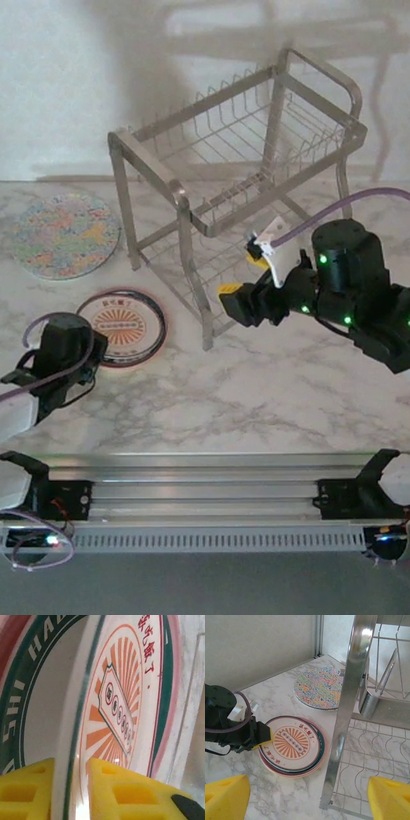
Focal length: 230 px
What direction, left or right, puts the gripper in line with the green-rimmed white plate at (17, 706)? Tell me briefly.
The green-rimmed white plate at (17, 706)? left.

What forward distance along the approach axis separates the fingertips from the orange medallion at (125, 700) in millimeters? Tell me briefly.
Approx. 64 mm.

In this picture, the orange medallion at (125, 700) is left of the gripper or right? Tell me briefly.
Right, judging by the image.

For the gripper to line up with the green-rimmed white plate at (17, 706), what vertical move in the end effector's frame is needed in millimeters? Answer in a sentence.
Nudge it 10 mm up.

Tell me the distance from the viewpoint to the green-rimmed white plate at (17, 706). I need it in millimeters. Tell me briefly.
Approximately 120 mm.

